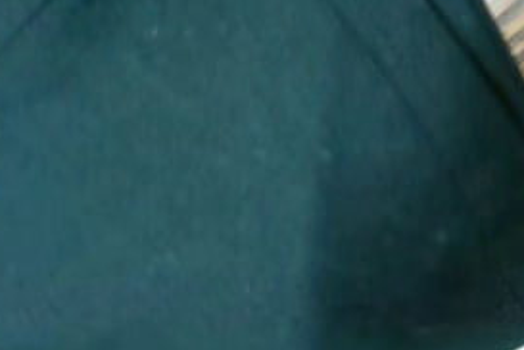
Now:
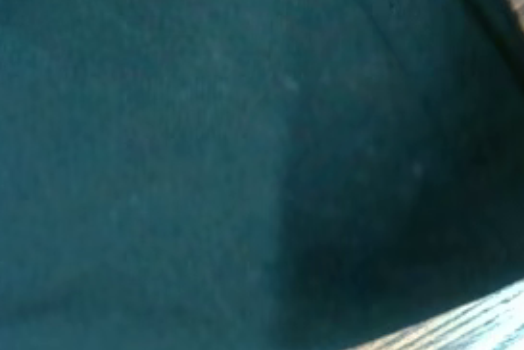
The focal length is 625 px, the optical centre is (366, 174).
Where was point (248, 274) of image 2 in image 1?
[276, 328]
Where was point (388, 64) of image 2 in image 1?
[414, 137]
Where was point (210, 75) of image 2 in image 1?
[248, 144]
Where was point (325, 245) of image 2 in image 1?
[350, 302]
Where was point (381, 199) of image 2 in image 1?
[404, 260]
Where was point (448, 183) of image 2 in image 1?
[468, 247]
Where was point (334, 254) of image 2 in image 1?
[359, 311]
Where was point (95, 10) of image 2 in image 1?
[144, 83]
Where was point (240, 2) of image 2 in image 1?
[279, 79]
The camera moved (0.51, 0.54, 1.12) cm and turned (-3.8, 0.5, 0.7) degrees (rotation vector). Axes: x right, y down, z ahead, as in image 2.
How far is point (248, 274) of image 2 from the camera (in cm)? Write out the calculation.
In image 1: (276, 328)
Lens distortion: small
Corrected for the turn = (276, 328) rotated by (3.8, -0.5, -0.7) degrees = (273, 286)
Shift in x = 273 - 248 = 25 px
Pixels from centre = 273 - 366 = -93 px
Depth = (focal length * move right - pixels from centre * move ahead) / shift = (625 * 0.51 - (-93) * 1.12) / 25 = (318.75 - (-104.16)) / 25 = 422.91 / 25 = 16.9 cm
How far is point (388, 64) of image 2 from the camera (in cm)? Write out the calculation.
In image 1: (414, 137)
Lens distortion: small
Corrected for the turn = (414, 137) rotated by (3.8, -0.5, -0.7) degrees = (408, 95)
Shift in y = 95 - 64 = 31 px
Pixels from centre = 95 - 174 = -79 px
Depth = (focal length * move down - pixels from centre * move ahead) / shift = (625 * 0.54 - (-79) * 1.12) / 31 = (337.5 - (-88.48)) / 31 = 425.98 / 31 = 13.7 cm
